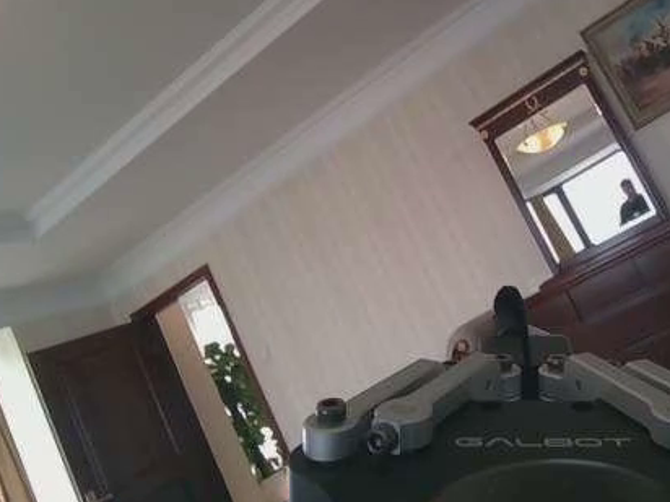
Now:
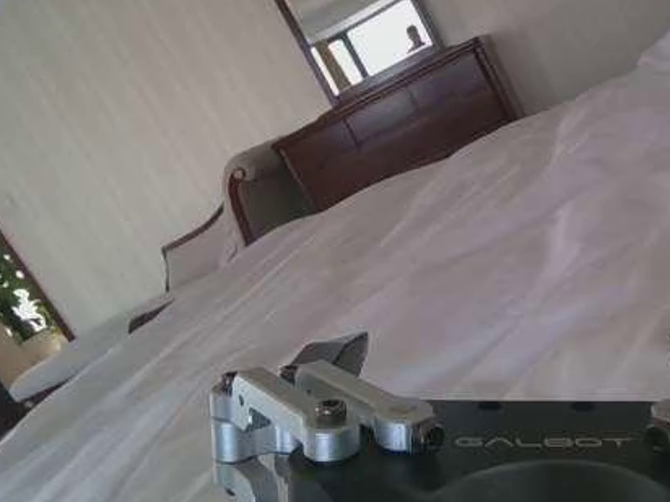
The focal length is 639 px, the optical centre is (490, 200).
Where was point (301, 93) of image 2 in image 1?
[523, 261]
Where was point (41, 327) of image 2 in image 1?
[278, 467]
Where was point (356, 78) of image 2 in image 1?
[575, 240]
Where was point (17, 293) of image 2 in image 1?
[263, 431]
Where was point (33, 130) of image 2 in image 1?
[290, 291]
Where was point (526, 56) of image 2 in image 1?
out of view
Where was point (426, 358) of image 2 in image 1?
out of view
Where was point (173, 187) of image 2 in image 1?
[400, 348]
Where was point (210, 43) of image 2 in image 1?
[441, 213]
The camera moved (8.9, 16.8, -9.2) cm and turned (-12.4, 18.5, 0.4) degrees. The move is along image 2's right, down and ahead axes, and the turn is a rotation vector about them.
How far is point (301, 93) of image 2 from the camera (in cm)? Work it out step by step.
Match in image 1: (523, 261)
Lens distortion: small
With the camera's turn undone = (523, 261) rotated by (12.4, -18.5, -0.4) degrees = (311, 121)
Shift in y = 121 - 93 = 28 px
Pixels from centre = 121 - 200 = -79 px
Depth = (focal length · move down - pixels from centre · move ahead) / shift = (639 · 16.8 - (-79) · (-9.2)) / 28 = (10735.2 - 726.8) / 28 = 10008.4 / 28 = 357.4 cm
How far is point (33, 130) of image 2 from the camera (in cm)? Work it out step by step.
Match in image 1: (290, 291)
Lens distortion: small
With the camera's turn undone = (290, 291) rotated by (12.4, -18.5, -0.4) degrees = (31, 157)
Shift in y = 157 - 130 = 27 px
Pixels from centre = 157 - 200 = -43 px
Depth = (focal length · move down - pixels from centre · move ahead) / shift = (639 · 16.8 - (-43) · (-9.2)) / 27 = (10735.2 - 395.6) / 27 = 10339.6 / 27 = 382.9 cm
